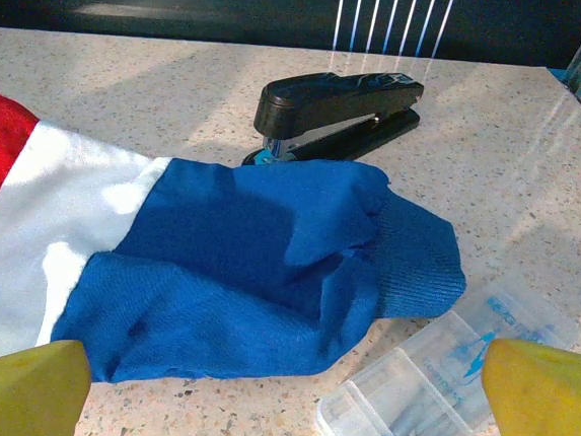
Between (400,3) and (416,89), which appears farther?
(400,3)

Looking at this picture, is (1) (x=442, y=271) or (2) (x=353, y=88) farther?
(2) (x=353, y=88)

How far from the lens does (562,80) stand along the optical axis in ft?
1.454

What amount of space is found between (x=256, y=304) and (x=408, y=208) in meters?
0.094

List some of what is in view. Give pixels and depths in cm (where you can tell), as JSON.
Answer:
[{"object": "black stapler", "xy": [339, 113], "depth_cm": 24.5}, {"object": "clear plastic box", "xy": [430, 393]}, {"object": "jacket", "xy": [259, 271], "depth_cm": 17.9}, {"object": "speckled table", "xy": [521, 169], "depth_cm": 29.2}]

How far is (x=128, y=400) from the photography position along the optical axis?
161mm

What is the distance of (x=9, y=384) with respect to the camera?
0.068 meters

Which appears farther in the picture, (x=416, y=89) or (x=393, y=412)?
(x=416, y=89)

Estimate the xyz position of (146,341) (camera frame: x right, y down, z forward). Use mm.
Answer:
(-57, 48, 154)

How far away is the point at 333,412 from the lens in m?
0.162

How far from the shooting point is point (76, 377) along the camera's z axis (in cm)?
8.8

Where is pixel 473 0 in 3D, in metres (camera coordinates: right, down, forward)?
(0.184, -0.220, 0.400)

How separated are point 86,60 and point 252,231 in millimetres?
272

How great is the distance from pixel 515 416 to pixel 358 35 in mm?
416

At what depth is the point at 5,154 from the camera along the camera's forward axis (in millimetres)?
207

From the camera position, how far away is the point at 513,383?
84 mm

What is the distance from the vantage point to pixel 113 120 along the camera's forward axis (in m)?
0.294

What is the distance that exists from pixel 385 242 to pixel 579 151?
0.234 m
